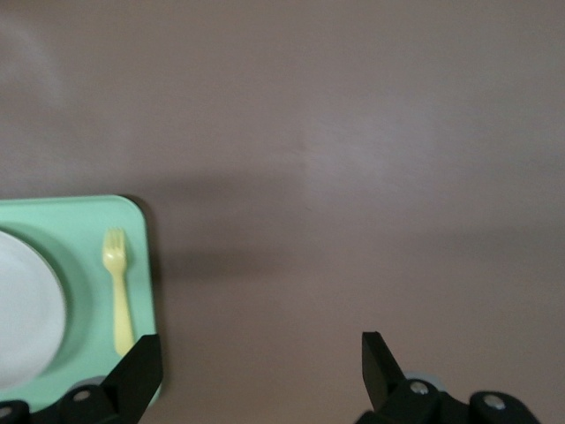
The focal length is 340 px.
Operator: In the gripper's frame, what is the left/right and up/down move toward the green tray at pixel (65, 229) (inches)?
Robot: left: 9.6 inches, then up: 0.5 inches
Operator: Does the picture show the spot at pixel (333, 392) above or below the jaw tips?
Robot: below
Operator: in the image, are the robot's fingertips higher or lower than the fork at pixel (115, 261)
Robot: lower
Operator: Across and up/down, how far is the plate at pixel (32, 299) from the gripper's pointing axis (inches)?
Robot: left: 11.4 inches, then down: 2.8 inches
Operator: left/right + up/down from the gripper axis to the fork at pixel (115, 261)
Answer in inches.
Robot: left: 7.3 inches, then down: 0.9 inches
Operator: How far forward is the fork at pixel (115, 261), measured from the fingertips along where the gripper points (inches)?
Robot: 9.3 inches
